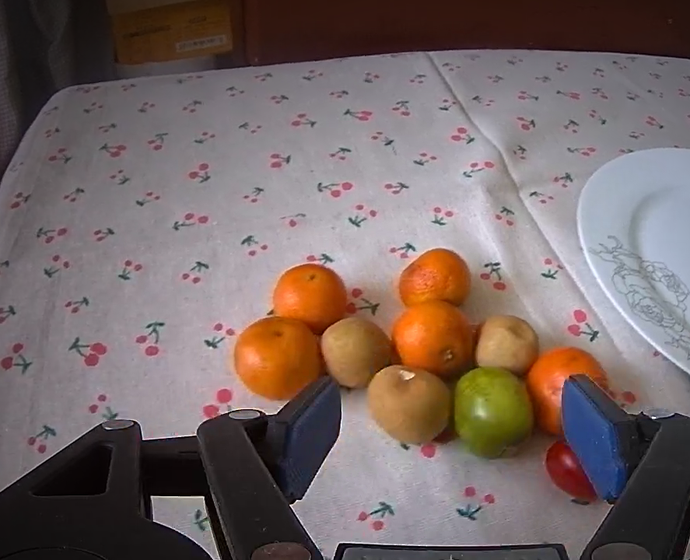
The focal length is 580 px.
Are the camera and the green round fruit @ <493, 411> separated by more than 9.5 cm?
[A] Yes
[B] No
[A]
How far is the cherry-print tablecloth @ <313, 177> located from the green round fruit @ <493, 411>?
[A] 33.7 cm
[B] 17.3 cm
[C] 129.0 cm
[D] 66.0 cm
[B]
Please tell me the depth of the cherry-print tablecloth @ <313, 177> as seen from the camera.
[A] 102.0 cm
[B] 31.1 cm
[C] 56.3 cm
[B]
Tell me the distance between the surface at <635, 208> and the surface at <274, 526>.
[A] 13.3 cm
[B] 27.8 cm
[B]
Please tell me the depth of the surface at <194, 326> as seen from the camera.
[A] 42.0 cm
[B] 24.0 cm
[B]
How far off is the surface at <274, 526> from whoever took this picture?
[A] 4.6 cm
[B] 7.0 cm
[B]
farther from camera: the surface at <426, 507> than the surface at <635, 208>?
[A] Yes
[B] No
[B]
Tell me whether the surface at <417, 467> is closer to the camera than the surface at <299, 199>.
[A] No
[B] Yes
[B]
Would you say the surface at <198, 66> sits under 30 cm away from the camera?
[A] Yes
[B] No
[B]
